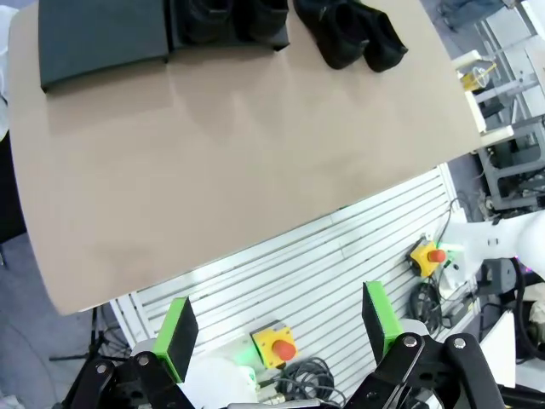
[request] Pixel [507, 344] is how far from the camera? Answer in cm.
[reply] 89.7 cm
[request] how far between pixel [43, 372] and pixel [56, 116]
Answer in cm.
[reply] 130.2 cm
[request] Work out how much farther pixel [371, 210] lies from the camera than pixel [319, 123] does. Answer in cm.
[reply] 20.2 cm
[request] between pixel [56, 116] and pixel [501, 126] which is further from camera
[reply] pixel [501, 126]
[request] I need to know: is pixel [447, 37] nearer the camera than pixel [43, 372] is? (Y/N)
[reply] N
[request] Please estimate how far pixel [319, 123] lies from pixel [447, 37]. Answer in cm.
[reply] 300.8 cm
